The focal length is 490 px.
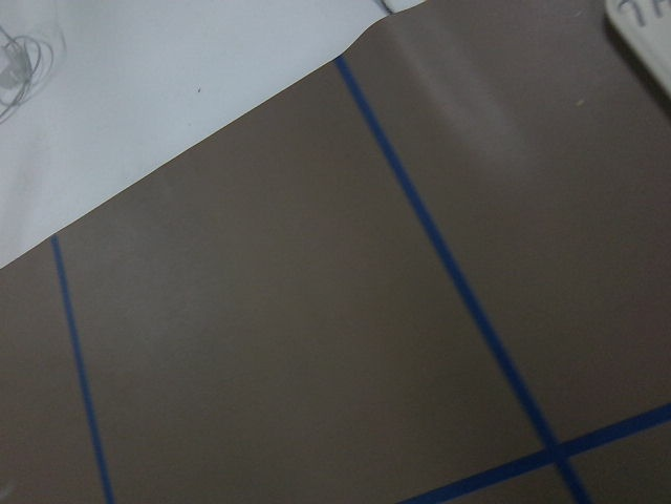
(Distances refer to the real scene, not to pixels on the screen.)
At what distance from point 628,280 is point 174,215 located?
426 mm

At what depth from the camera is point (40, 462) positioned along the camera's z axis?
529mm

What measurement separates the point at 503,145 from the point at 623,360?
190 mm

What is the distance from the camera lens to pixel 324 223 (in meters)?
0.456

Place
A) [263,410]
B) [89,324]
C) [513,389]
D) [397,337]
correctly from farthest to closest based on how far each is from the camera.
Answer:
1. [89,324]
2. [263,410]
3. [397,337]
4. [513,389]

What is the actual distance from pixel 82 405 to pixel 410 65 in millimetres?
481

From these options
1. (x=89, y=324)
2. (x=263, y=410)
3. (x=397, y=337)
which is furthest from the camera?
(x=89, y=324)

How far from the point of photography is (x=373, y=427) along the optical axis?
40.5 cm

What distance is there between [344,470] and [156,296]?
0.259m

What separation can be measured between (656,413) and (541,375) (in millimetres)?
76

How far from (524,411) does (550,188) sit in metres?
0.174

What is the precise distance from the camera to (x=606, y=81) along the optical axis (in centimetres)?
38.9

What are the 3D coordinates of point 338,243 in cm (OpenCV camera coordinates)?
(0.2, -1.0, 44.7)

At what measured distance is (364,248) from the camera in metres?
0.437

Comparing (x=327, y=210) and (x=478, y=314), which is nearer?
(x=478, y=314)

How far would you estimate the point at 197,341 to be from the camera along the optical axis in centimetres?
48.2

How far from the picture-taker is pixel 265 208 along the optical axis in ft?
1.583

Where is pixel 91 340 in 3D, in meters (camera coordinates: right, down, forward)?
(-0.267, 0.095, 0.532)

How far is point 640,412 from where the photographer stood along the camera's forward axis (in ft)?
1.104

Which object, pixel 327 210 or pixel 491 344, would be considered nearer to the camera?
pixel 491 344

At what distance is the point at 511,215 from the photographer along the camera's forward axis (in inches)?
15.61

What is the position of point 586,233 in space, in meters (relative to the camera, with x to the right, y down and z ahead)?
(0.193, -0.016, 0.374)
